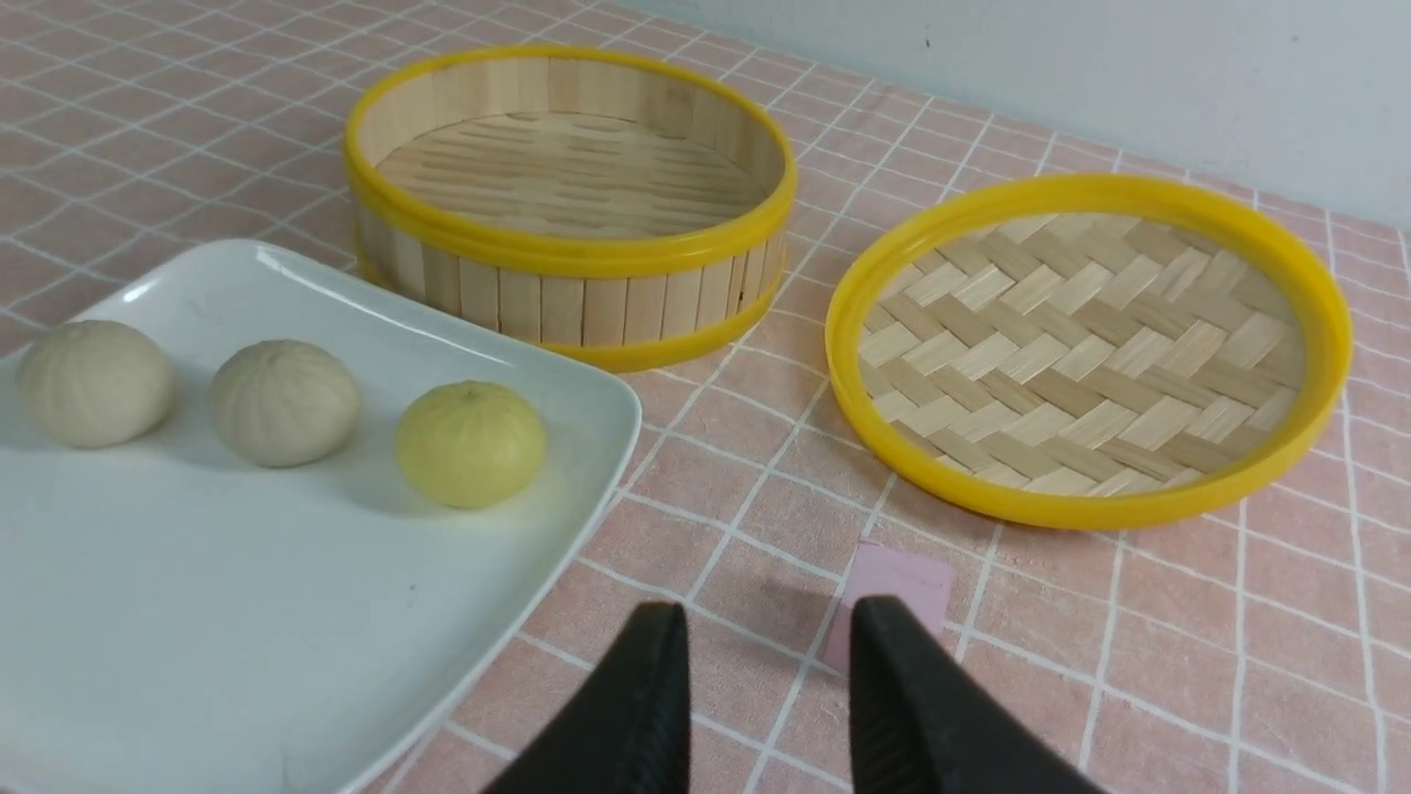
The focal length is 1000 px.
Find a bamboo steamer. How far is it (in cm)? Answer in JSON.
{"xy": [575, 180], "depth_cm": 55.0}
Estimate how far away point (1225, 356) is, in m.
0.449
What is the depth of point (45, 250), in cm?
48.8
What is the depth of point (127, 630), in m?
0.328
